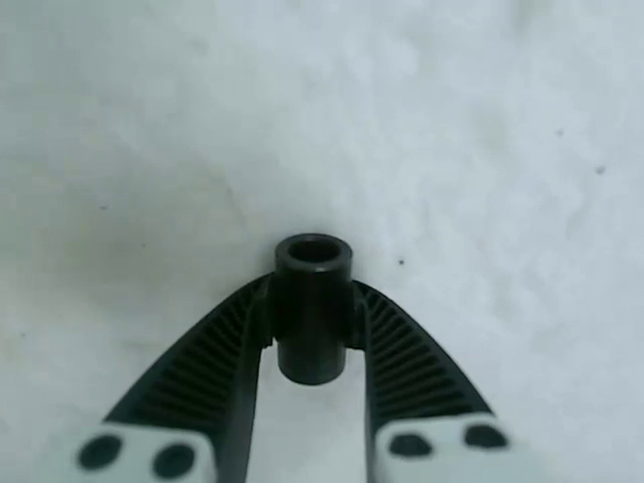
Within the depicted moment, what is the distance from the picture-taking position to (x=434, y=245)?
0.116 metres

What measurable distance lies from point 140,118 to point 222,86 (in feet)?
0.070

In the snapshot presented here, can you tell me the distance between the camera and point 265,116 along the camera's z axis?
0.105m

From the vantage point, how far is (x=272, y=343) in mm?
123

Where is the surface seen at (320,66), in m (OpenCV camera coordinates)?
(-0.003, -0.039, 0.100)

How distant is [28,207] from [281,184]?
0.064 metres

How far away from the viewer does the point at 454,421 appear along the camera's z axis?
8.1 cm

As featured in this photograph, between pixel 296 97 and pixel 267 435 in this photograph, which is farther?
pixel 267 435

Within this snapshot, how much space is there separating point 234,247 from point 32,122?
0.178ft

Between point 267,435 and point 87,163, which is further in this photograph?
point 267,435

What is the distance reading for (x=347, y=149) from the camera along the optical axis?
0.351 feet

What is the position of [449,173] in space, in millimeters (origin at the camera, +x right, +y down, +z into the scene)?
(28, -16, 109)

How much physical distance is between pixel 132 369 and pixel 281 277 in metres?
0.056

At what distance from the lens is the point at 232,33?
0.098m

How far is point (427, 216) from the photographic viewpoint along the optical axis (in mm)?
113

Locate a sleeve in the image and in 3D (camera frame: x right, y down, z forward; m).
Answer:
(313, 313), at (-0.005, 0.018, 0.114)

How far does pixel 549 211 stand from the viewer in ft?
0.376
